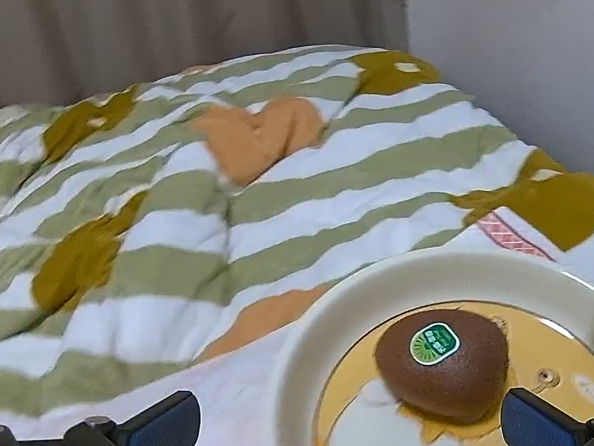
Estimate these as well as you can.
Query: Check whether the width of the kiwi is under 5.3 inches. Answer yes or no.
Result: yes
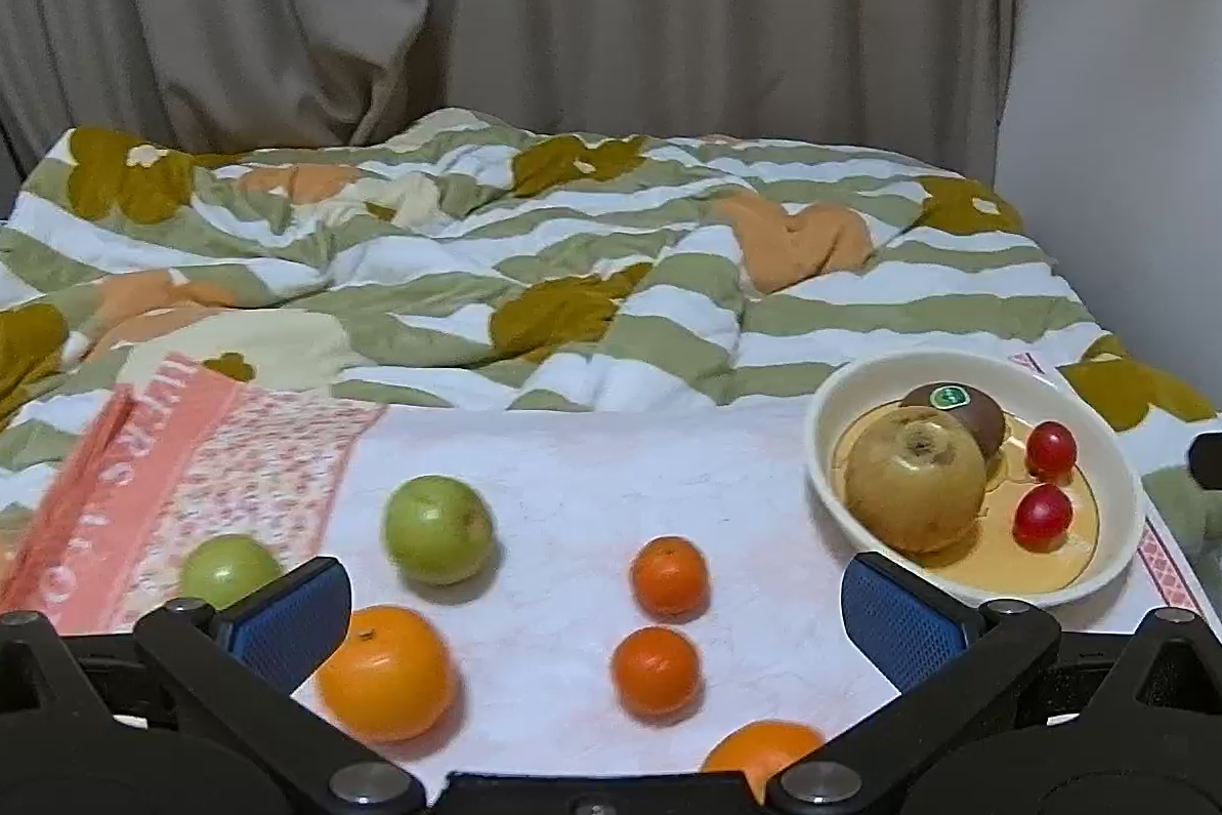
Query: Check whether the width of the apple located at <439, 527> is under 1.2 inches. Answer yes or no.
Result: no
